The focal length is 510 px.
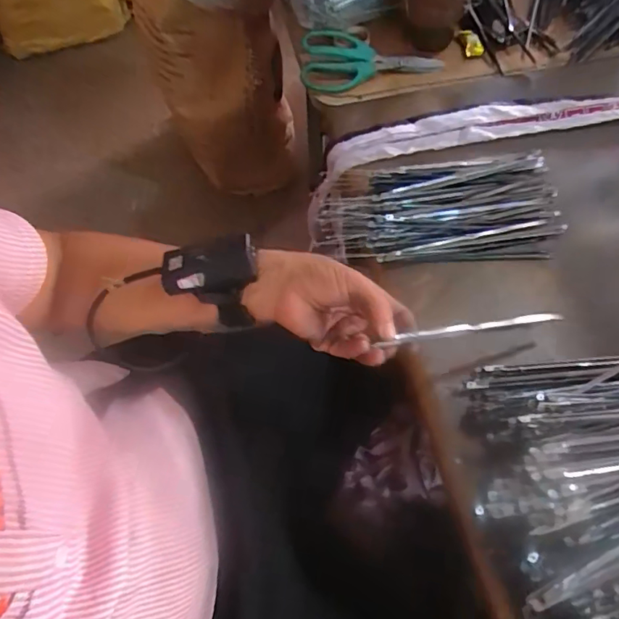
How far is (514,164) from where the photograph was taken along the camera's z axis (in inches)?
21.90

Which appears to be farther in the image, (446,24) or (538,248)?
(446,24)

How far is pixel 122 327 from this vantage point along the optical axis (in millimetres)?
423

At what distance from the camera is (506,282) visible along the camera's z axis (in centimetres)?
50.4

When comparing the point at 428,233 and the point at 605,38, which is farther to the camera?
the point at 605,38

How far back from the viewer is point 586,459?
1.211 ft

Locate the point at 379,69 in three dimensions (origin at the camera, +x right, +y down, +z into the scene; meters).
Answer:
(0.091, -0.310, 0.655)

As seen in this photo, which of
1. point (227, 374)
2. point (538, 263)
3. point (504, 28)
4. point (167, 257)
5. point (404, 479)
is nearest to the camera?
point (167, 257)

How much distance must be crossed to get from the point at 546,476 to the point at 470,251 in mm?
240

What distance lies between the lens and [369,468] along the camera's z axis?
0.955m

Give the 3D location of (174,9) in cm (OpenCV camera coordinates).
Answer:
(-25.6, -56.7, 95.6)

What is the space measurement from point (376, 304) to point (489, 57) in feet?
1.561

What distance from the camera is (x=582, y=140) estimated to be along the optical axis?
601mm

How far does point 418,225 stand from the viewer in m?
0.519

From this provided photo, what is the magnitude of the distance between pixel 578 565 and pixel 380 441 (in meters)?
0.560

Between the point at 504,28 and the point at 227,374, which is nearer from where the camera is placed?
the point at 227,374

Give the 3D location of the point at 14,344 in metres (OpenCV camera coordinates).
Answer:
(-0.164, 0.020, 0.282)

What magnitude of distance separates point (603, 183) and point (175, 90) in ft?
2.888

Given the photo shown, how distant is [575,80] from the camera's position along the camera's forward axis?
64.8 centimetres

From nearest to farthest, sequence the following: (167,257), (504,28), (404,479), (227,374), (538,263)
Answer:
1. (167,257)
2. (538,263)
3. (227,374)
4. (504,28)
5. (404,479)

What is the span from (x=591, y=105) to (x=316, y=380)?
471 millimetres

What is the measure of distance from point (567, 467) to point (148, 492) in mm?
304

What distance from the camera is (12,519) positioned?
246 millimetres
